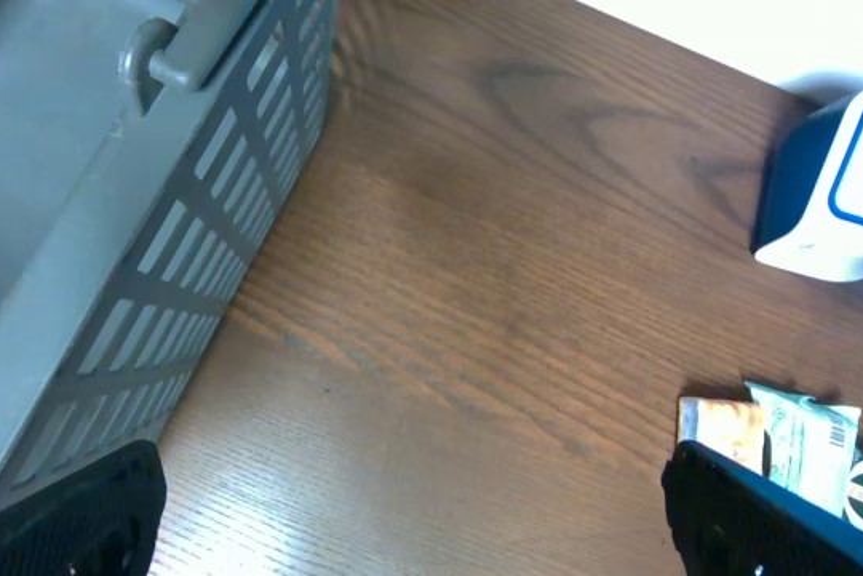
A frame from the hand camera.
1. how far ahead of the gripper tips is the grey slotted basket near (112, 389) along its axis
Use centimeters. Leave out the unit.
8.5
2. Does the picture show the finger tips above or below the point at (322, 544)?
above
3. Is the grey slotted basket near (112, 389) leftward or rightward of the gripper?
left
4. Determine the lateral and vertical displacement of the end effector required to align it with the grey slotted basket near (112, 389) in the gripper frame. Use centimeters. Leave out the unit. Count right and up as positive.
[-11.1, -4.6]
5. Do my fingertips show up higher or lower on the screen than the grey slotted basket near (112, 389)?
lower
